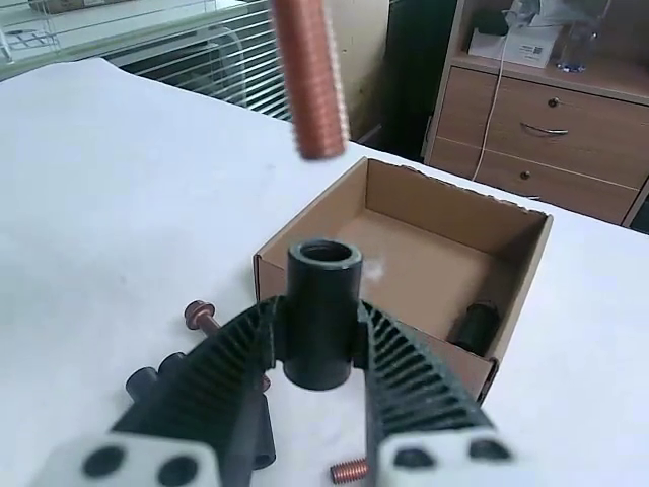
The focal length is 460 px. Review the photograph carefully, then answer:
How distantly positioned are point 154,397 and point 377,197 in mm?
325

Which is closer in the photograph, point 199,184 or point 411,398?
point 411,398

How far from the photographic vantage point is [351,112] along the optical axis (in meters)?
1.286

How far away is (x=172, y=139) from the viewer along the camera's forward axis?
487mm

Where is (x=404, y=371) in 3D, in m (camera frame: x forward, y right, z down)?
(0.099, 0.015, 0.028)

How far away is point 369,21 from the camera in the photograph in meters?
1.197

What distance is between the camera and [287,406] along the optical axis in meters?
0.262

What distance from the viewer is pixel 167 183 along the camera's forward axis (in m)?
0.427

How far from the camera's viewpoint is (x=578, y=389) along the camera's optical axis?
0.282 m

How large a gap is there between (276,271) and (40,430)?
0.494ft

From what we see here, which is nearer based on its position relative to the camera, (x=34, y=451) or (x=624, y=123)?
(x=34, y=451)

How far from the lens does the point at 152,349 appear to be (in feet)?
0.937

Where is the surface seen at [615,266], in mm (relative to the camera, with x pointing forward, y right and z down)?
(370, 227, 18)

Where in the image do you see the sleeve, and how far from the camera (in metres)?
(321, 308), 0.119 metres

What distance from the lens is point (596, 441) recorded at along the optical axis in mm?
255

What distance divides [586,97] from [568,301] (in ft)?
2.531

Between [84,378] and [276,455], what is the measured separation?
0.402 feet

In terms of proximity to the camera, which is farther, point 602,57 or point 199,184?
point 602,57
